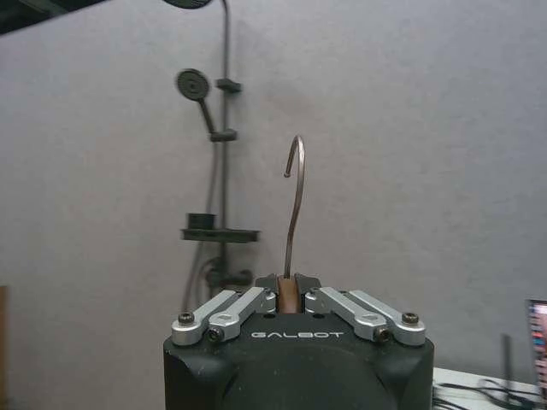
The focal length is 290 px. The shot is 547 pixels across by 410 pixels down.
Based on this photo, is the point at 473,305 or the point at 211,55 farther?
the point at 211,55

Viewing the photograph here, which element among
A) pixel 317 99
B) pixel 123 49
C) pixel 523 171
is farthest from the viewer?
pixel 123 49

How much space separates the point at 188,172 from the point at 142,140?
29.4 cm

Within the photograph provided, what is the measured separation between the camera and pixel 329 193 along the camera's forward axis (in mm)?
954

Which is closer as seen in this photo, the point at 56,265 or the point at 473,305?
the point at 473,305

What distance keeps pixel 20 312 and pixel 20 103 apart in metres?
1.162

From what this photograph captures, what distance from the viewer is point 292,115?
3.311ft

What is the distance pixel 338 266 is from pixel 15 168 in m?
1.855

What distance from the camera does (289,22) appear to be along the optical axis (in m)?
1.020

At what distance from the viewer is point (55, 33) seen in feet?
5.067

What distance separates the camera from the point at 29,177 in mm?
1605

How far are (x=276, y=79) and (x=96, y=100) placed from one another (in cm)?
93.7

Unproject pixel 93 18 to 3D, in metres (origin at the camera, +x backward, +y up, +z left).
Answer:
(-1.429, 0.906, 0.866)

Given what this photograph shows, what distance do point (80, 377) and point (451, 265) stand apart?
1681mm

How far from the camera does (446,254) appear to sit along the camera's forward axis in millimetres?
816

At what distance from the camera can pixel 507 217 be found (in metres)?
0.761

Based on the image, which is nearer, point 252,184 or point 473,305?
point 473,305

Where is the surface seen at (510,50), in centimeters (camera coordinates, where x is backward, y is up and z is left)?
(-76.6, 39.8, -62.0)

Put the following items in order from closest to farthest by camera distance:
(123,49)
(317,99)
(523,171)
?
(523,171) → (317,99) → (123,49)

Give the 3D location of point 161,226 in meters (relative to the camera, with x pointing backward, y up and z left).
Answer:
(-1.232, -0.094, 0.460)

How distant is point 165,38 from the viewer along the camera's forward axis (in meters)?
1.241

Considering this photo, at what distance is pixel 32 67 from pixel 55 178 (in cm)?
66.6

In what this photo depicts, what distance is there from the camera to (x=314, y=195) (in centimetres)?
97.3
